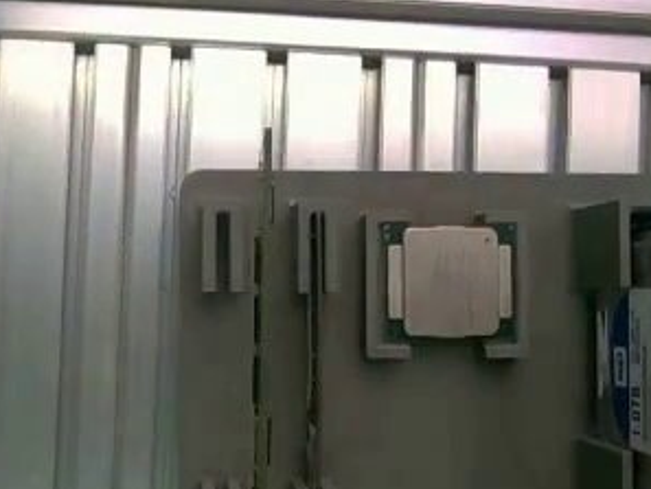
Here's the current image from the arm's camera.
(1) How much jaw opening does the square silver processor chip near (450, 259) require?
A: 3.8 centimeters B: 5.9 centimeters C: 9.0 centimeters
Solution: A
